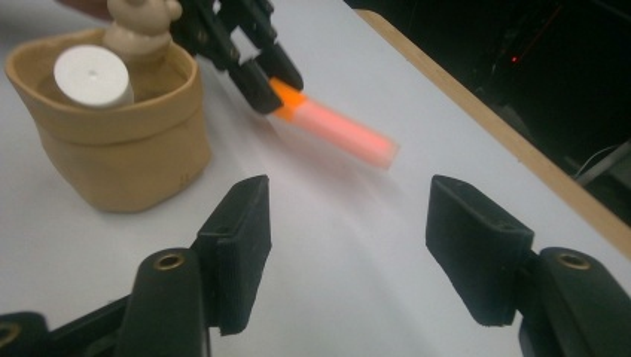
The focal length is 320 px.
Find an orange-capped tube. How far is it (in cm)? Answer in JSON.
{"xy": [305, 113], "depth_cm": 23.3}
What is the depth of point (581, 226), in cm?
30.5
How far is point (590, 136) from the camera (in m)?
1.402
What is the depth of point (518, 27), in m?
1.674
